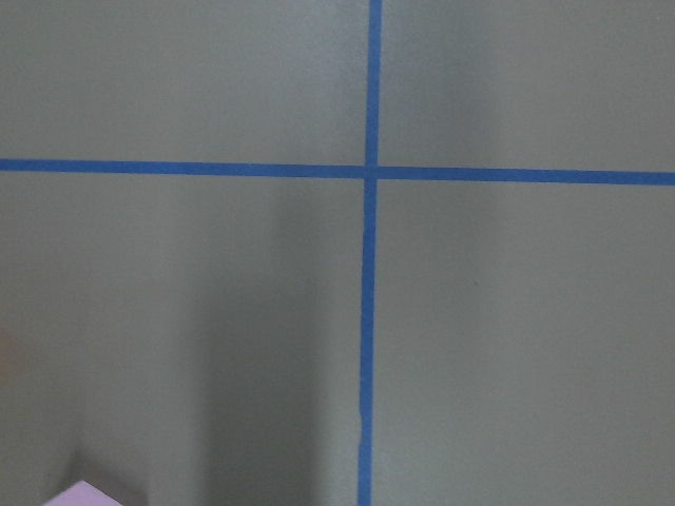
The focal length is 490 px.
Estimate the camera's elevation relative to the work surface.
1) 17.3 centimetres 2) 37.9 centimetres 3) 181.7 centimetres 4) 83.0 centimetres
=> 2)
